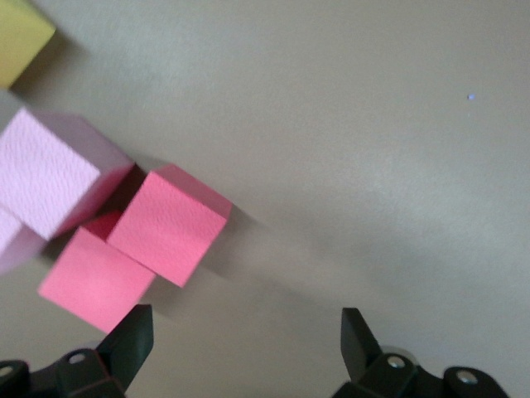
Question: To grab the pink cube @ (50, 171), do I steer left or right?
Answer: Left

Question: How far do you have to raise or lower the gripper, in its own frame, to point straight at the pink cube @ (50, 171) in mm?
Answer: 78 millimetres up

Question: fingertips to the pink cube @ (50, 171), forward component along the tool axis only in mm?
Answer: 46 millimetres

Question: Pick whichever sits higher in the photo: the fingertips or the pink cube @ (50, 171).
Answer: The pink cube @ (50, 171)

